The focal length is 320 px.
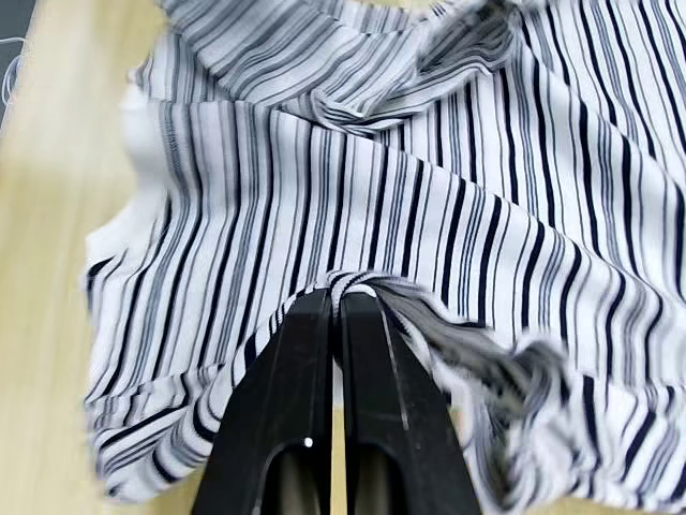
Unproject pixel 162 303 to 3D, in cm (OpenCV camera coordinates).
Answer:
(-8.3, 1.3, 15.1)

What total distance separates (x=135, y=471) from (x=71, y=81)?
22.0cm

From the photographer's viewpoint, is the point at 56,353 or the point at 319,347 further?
the point at 56,353

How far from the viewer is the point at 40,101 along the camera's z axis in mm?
190

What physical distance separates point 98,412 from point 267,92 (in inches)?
6.67

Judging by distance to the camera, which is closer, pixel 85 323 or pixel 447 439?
pixel 447 439

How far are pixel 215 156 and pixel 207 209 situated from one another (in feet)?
0.083

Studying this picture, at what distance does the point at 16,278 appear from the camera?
166 mm

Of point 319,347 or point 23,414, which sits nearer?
point 319,347

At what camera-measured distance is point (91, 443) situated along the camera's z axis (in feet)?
0.458

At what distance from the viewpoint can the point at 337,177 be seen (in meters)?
0.157

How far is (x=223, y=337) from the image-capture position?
0.485 feet

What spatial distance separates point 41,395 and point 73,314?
0.128 feet

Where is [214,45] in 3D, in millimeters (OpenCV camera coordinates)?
(-66, -121, 170)

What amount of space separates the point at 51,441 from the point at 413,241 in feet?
0.622

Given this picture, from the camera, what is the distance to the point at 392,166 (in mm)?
157

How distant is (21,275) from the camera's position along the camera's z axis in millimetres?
166

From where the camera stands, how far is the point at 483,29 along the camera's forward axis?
175mm

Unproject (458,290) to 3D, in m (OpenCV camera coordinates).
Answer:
(0.053, 0.007, 0.148)

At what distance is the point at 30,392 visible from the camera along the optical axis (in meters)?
0.152

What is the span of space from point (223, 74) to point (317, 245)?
104 millimetres
